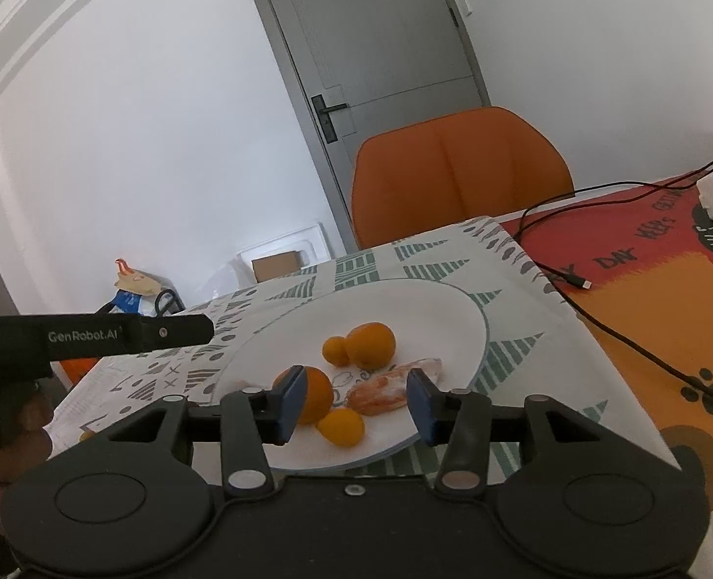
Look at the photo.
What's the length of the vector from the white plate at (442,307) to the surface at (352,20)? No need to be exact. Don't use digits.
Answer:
sixty-five inches
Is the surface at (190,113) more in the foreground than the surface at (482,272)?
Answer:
no
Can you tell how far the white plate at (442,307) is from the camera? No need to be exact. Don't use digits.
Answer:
eleven inches
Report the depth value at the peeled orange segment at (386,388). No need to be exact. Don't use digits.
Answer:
nine inches
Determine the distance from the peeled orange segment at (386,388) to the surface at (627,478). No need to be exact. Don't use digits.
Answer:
seven inches
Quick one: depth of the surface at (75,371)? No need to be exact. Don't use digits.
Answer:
seventy-nine inches
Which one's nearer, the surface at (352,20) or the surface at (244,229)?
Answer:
the surface at (352,20)
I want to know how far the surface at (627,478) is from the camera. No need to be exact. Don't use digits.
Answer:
two inches
